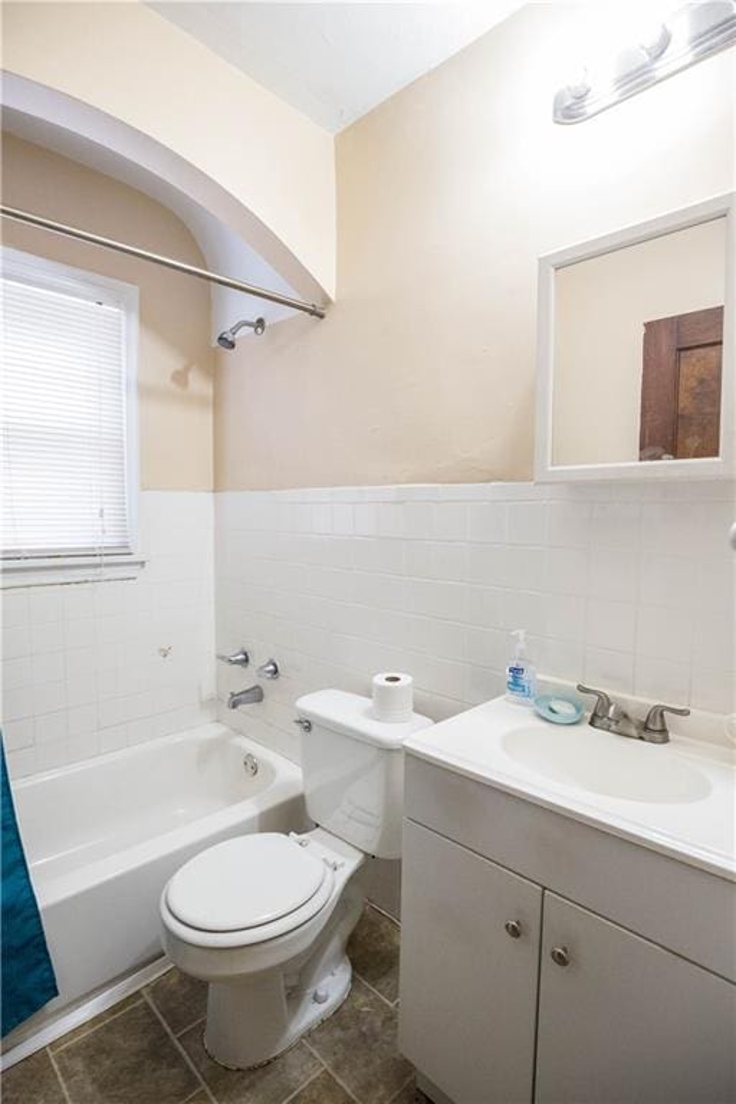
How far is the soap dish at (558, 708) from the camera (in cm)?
122.7
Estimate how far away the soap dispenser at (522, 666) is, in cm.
131.7
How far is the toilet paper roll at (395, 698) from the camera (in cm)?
147.5
